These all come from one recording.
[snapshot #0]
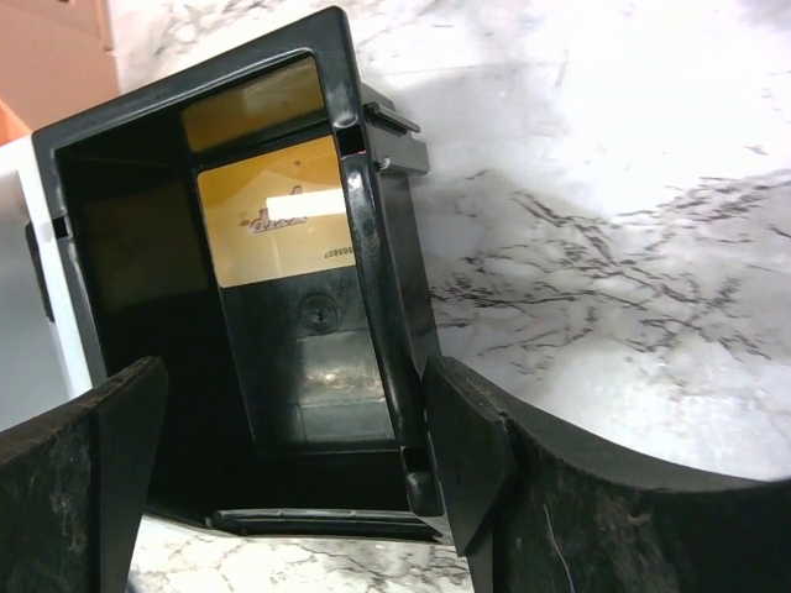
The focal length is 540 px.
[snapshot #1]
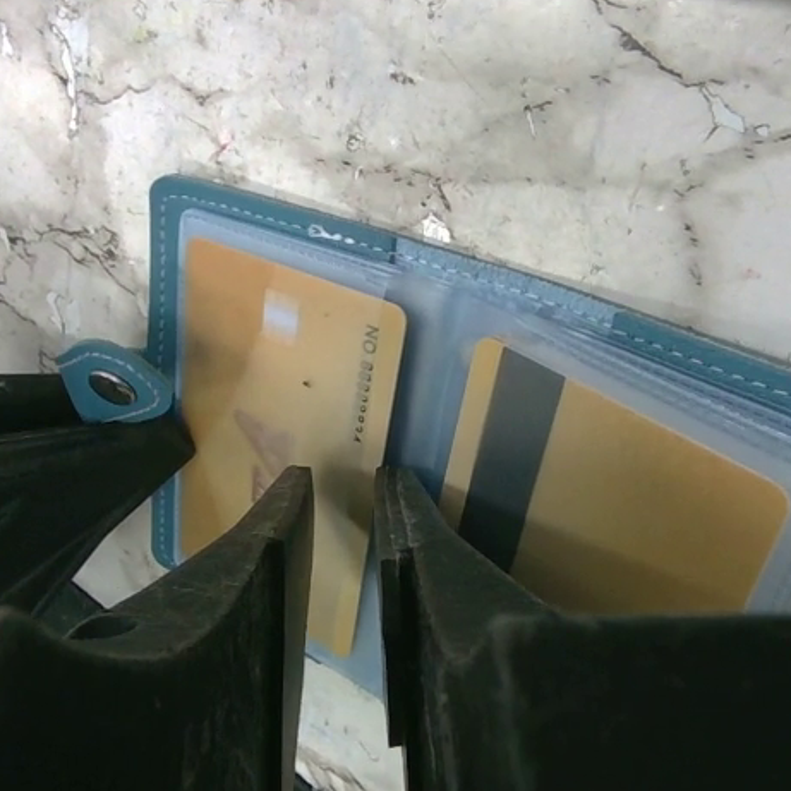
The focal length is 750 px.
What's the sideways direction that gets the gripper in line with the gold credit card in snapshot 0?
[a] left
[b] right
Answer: a
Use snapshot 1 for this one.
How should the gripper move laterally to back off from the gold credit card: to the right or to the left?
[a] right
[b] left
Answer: b
